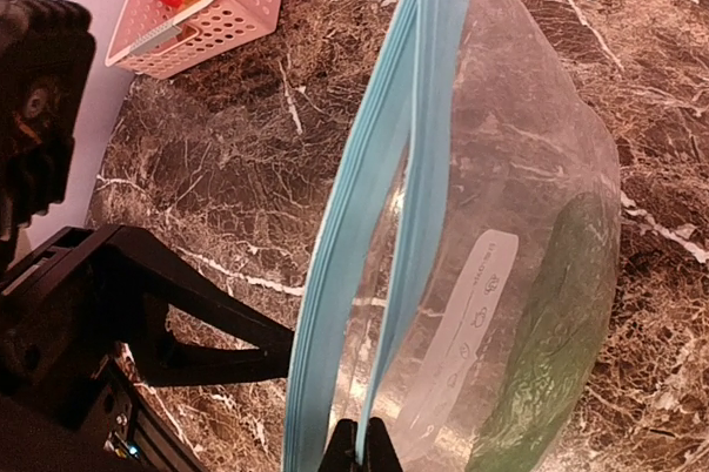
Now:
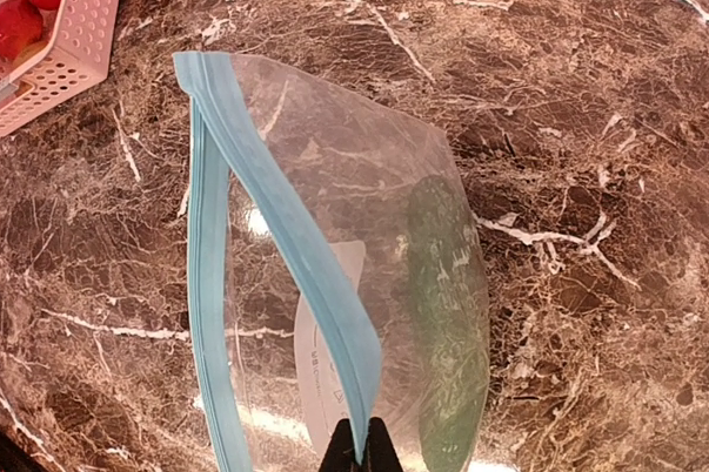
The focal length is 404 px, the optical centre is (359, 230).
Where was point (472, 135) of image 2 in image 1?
[658, 132]
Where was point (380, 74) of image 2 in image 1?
[566, 54]
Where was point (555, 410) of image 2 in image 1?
[687, 453]
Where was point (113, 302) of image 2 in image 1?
[254, 251]
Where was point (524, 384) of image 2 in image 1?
[665, 417]
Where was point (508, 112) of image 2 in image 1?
[697, 113]
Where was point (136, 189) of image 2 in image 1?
[297, 142]
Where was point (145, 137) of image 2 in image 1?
[311, 91]
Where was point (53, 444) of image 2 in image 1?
hidden
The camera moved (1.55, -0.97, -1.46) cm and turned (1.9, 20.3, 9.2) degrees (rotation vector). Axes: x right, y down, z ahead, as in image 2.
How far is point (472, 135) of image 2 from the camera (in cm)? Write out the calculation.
In image 1: (658, 132)
Lens distortion: too large to triangulate
Estimated depth ~ 25.2 cm
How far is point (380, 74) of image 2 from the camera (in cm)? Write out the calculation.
In image 1: (566, 54)
Lens distortion: too large to triangulate
Estimated depth ~ 26.8 cm
